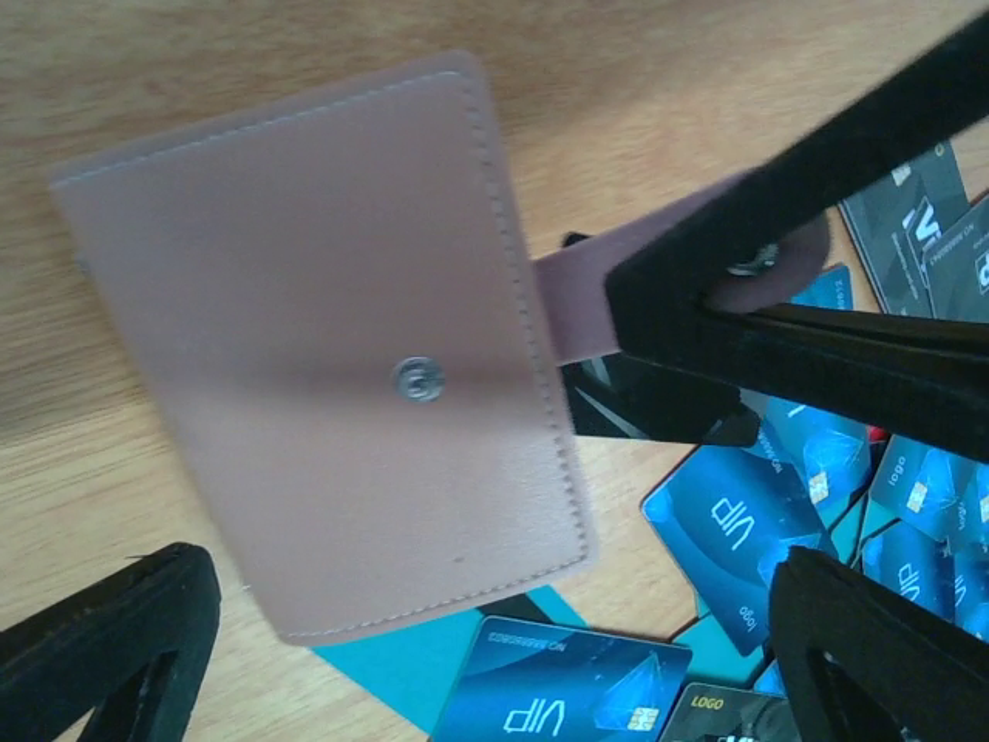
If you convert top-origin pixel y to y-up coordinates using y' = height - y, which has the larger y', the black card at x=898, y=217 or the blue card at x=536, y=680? the black card
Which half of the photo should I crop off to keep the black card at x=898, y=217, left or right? left
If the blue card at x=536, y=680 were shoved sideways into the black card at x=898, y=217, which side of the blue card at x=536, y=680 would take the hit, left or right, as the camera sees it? right
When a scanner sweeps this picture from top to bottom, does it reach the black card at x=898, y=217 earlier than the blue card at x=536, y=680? yes
